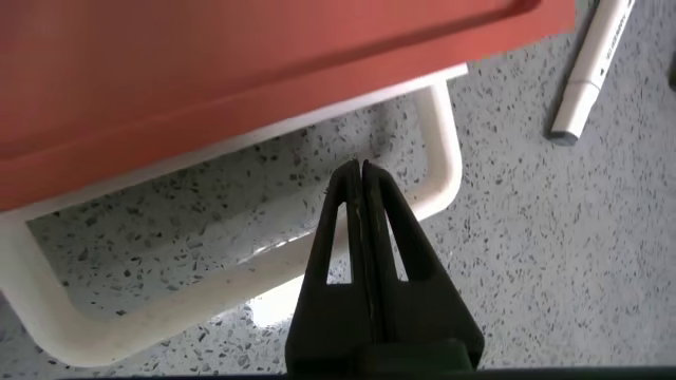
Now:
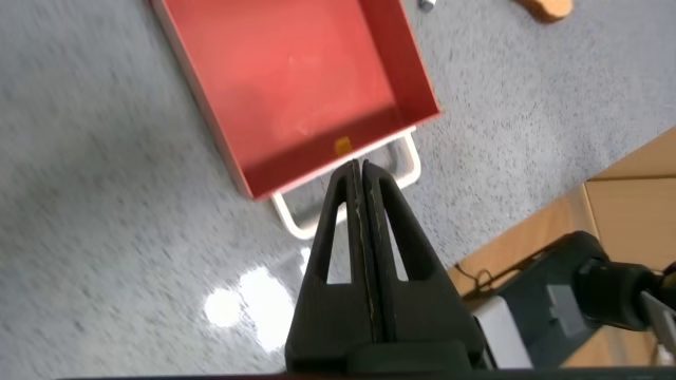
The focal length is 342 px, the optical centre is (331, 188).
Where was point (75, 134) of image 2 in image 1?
out of view
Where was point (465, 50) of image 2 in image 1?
[600, 200]
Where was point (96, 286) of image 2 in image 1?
out of view
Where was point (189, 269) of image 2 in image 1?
out of view
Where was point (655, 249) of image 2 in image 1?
out of view
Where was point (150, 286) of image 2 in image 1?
out of view
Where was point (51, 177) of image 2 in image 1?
out of view
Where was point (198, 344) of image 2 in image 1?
out of view
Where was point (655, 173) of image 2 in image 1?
out of view
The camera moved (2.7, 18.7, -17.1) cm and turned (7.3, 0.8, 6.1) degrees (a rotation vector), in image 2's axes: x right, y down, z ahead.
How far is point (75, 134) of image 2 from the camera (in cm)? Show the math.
In image 1: out of view, so can't triangulate
Depth ≈ 25.9 cm
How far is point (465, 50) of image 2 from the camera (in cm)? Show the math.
In image 1: (600, 200)
Lens distortion: small
Corrected for the turn = (600, 200) rotated by (-7.3, -0.8, -6.1) degrees = (596, 215)
Disparity in y = 215 − 50 = 165 px
Pixels from centre = 215 − 188 = 27 px
Depth = (focal length × move down − pixels from centre × move ahead) / disparity = (342 × 18.7 − 27 × (-17.1)) / 165 = (6395.4 − (-461.7)) / 165 = 6857.1 / 165 = 41.6 cm
